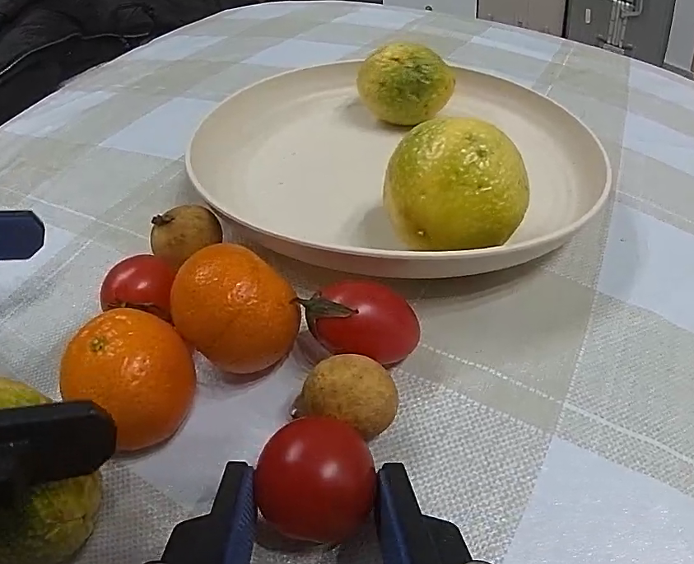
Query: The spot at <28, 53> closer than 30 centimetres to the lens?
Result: no
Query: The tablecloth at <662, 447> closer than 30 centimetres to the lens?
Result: yes
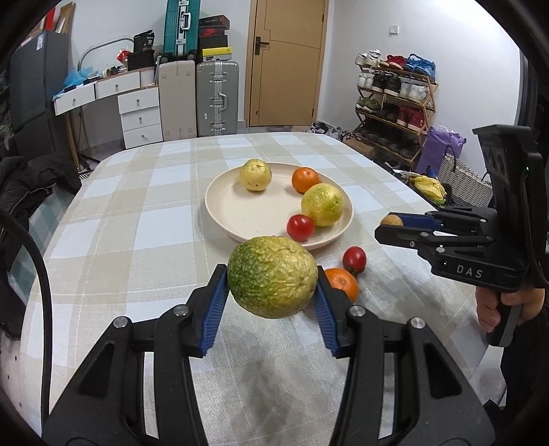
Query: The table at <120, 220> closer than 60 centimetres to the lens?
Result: yes
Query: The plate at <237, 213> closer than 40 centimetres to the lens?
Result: yes
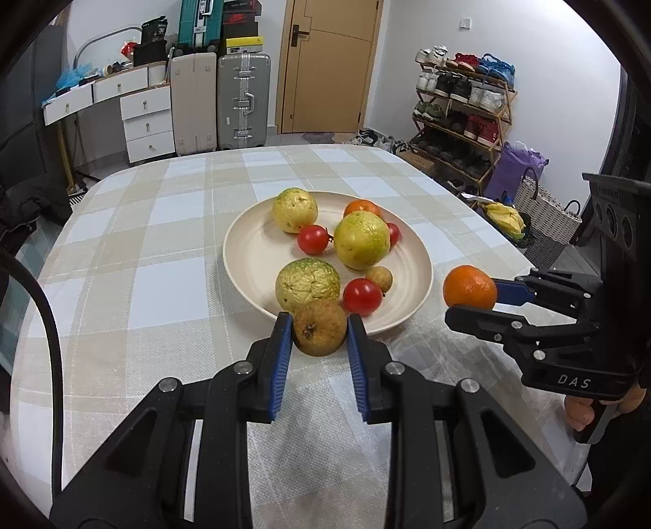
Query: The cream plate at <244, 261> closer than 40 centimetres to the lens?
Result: yes
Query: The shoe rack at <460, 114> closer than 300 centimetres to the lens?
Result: yes
